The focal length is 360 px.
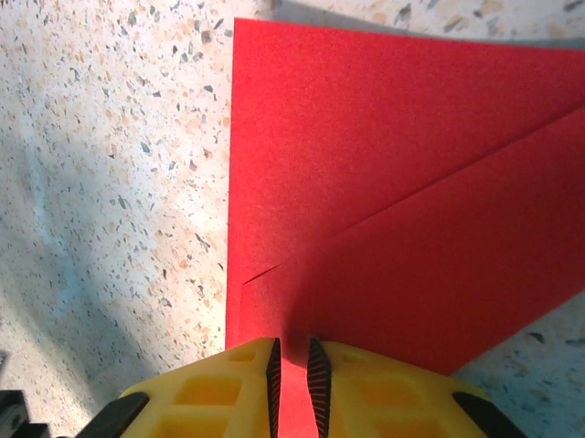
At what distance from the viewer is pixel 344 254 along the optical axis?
77 millimetres

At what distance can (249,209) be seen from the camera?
9.1 centimetres

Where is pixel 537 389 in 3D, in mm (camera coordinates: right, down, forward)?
(45, 30, 65)

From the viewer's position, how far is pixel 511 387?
0.067m

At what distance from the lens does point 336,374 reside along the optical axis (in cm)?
6.9

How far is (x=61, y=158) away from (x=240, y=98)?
0.327 ft

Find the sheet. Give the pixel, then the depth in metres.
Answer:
(366, 182), 0.070 metres

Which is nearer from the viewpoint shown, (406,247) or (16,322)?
(406,247)

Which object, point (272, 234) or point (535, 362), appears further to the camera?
point (272, 234)

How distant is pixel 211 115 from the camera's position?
9.1 centimetres

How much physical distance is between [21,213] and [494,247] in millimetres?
211

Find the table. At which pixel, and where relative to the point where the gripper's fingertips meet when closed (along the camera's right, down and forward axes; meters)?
[110, 137], offset (-0.063, -0.063, 0.025)

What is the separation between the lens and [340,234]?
0.252 feet

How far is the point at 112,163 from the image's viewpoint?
4.79 inches

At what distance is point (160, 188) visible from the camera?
0.111m

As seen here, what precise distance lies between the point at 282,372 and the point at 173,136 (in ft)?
0.241

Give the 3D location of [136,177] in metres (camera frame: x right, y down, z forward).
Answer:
(-0.051, -0.015, 0.116)

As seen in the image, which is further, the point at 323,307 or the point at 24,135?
the point at 24,135
